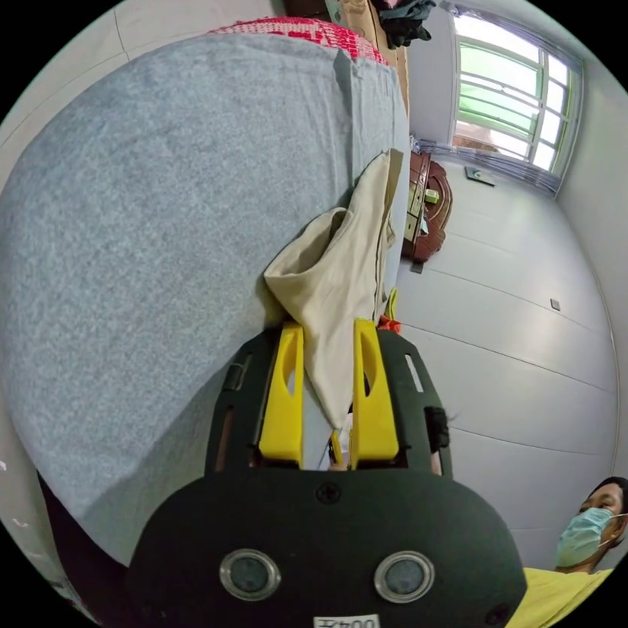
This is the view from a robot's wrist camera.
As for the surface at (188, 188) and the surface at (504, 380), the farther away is the surface at (504, 380).
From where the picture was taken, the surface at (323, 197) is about 17 centimeters away.
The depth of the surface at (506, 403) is 100 centimeters.
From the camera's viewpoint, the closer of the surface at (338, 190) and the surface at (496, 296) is the surface at (338, 190).
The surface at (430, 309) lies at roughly 149 centimeters from the camera.
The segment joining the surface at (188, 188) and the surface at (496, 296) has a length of 209 centimeters.
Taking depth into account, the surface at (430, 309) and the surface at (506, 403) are 90 centimeters apart.
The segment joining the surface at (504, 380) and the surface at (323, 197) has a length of 170 centimeters.
